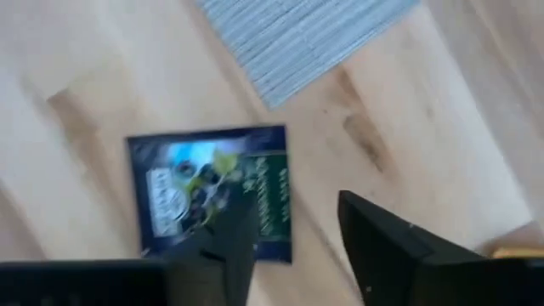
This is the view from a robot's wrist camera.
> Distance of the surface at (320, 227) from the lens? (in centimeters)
13.4 centimeters
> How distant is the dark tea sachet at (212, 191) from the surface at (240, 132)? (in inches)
1.3 inches
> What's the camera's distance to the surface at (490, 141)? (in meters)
0.126 meters
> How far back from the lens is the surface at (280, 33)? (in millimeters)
125 millimeters
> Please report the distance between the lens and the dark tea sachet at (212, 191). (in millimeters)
135 millimeters
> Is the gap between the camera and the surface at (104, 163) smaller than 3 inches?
no
